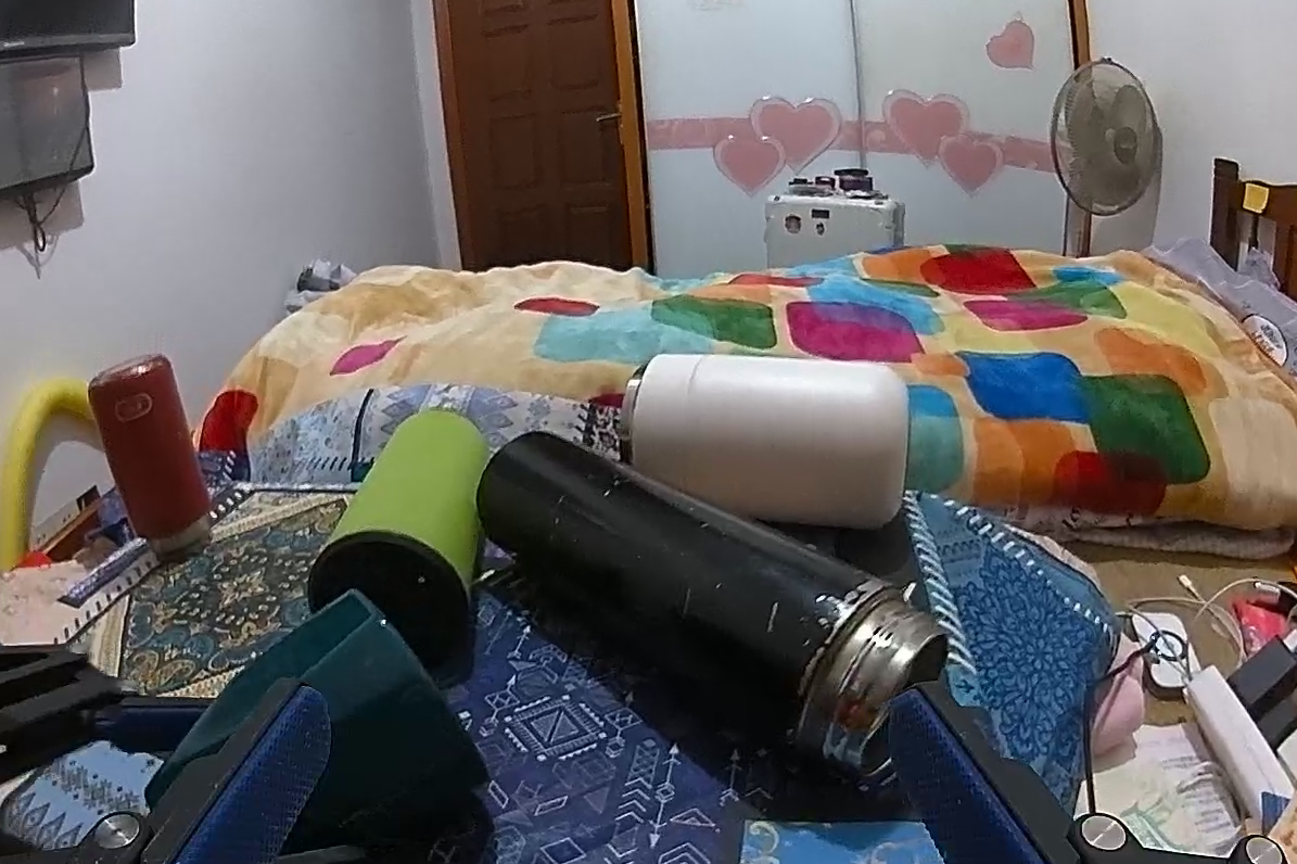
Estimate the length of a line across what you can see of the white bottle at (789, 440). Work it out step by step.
True span ≈ 13.8 cm
Edges: (622, 431), (908, 448)
Span in pixels = √((908 − 622)² + (448 − 431)²) = 287 px
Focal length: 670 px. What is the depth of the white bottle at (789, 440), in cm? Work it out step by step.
Depth = focal length × true span ÷ span in pixels = 670 × 13.8 ÷ 287 = 32.2 cm
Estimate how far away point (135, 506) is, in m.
0.347
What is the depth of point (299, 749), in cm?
9.5
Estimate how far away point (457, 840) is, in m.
0.186
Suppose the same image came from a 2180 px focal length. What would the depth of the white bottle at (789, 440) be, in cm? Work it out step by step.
Depth = focal length × true span ÷ span in pixels = 2180 × 13.8 ÷ 287 = 104.8 cm
